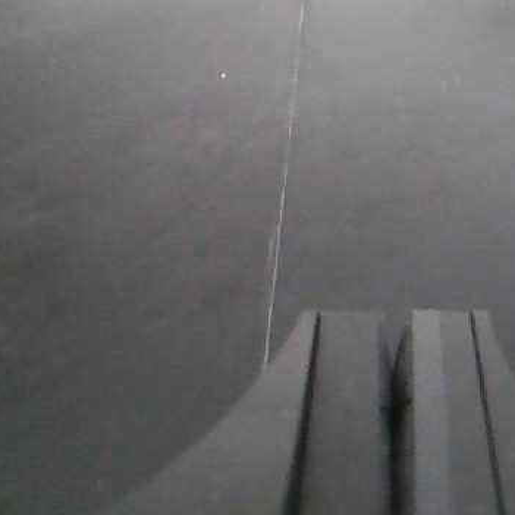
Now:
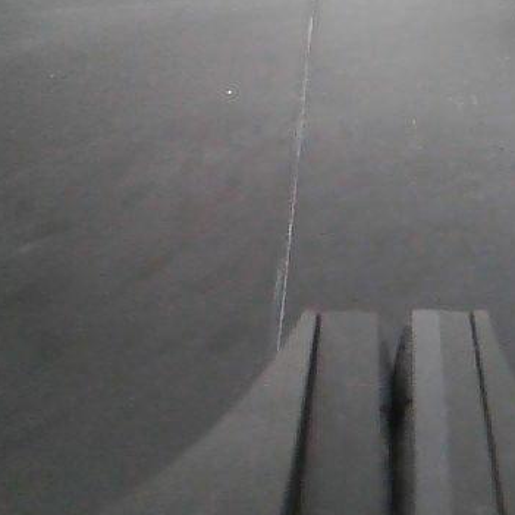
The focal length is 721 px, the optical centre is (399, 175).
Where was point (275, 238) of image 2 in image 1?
[268, 207]
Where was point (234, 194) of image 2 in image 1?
[228, 168]
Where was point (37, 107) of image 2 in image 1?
[38, 91]
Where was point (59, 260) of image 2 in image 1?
[64, 229]
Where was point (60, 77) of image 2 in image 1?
[60, 62]
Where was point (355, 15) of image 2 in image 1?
[345, 3]
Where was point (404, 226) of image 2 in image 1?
[390, 196]
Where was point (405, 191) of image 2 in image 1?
[391, 164]
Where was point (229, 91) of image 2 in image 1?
[223, 75]
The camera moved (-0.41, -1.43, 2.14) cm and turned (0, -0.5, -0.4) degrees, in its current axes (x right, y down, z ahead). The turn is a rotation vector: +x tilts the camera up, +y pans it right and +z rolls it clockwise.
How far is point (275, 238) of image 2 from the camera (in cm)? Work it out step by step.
Match in image 1: (268, 207)
Lens distortion: small
With the camera's turn undone = (268, 207) rotated by (0, 0.5, 0.4) degrees = (274, 206)
Shift in y = 206 - 238 = -32 px
Pixels from centre = 206 - 175 = 31 px
Depth = (focal length * move down - pixels from centre * move ahead) / shift = (721 * (-1.43) - 31 * 2.14) / (-32) = (-1031.03 - 66.34) / (-32) = -1097.37 / (-32) = 34.3 cm
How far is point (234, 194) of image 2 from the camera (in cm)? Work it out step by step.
Match in image 1: (228, 168)
Lens distortion: small
With the camera's turn undone = (228, 168) rotated by (0, 0.5, 0.4) degrees = (235, 167)
Shift in y = 167 - 194 = -27 px
Pixels from centre = 167 - 175 = -8 px
Depth = (focal length * move down - pixels from centre * move ahead) / shift = (721 * (-1.43) - (-8) * 2.14) / (-27) = (-1031.03 - (-17.12)) / (-27) = -1013.91 / (-27) = 37.6 cm
